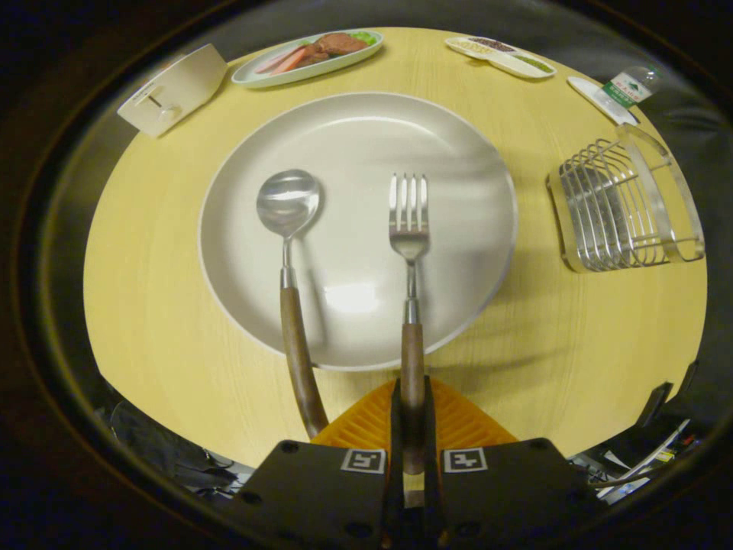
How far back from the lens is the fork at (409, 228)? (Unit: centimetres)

15.7 centimetres from the camera.

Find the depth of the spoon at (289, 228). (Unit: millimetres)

It's 162 millimetres away.

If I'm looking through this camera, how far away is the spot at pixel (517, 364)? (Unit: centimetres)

Roughly 14.7 centimetres.

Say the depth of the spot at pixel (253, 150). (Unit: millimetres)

166 millimetres, roughly.

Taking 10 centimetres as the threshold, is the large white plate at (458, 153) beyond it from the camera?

yes

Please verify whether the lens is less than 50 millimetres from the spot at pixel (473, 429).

no

